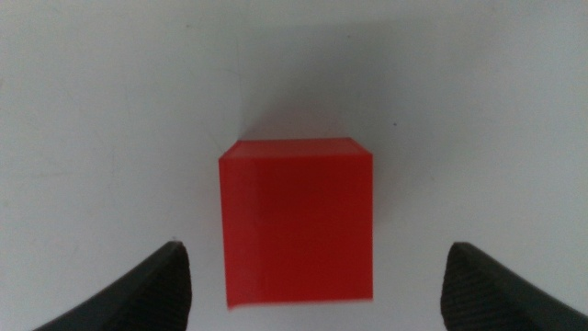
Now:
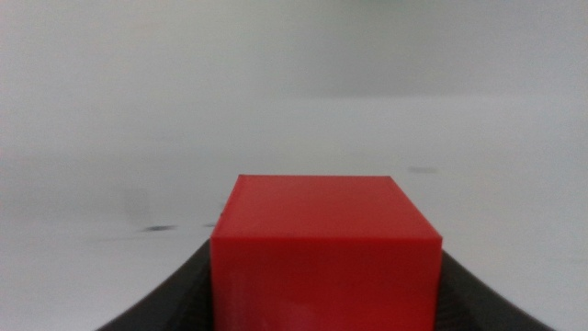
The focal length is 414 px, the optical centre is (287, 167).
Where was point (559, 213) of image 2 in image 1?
[52, 116]
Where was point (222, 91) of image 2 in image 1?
out of view
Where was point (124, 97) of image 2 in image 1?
out of view
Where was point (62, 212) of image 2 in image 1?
out of view
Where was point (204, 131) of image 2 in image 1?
out of view
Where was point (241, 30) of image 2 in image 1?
out of view
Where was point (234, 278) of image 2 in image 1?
moved
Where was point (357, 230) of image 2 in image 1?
on the gripper
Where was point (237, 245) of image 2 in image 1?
on the gripper
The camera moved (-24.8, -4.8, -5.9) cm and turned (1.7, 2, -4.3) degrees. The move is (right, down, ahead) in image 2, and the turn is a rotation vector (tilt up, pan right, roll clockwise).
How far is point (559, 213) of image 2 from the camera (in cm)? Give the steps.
In image 1: (52, 116)
Lens distortion: small
With the camera's turn undone = (52, 116) rotated by (-1.7, -2, 4.3) degrees = (38, 109)
Disparity in x = 38 - 559 = -521 px
Pixels from centre = 38 - 287 = -249 px
Depth = (focal length * move right - pixels from centre * move ahead) / disparity = (414 * (-24.8) - (-249) * (-5.9)) / (-521) = (-10267.2 - 1469.1) / (-521) = -11736.3 / (-521) = 22.5 cm
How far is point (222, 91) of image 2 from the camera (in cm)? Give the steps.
In image 1: out of view, so can't triangulate
Depth ≈ 21.5 cm
